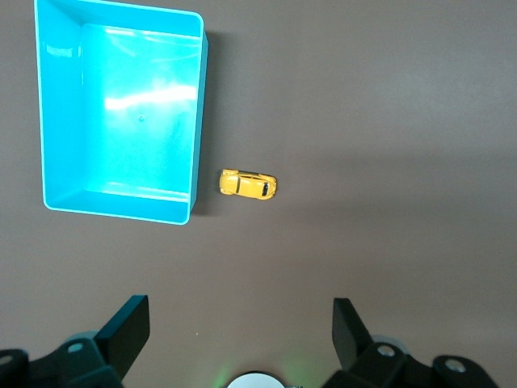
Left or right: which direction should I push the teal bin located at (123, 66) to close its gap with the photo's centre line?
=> right
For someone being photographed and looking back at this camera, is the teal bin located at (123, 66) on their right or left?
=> right
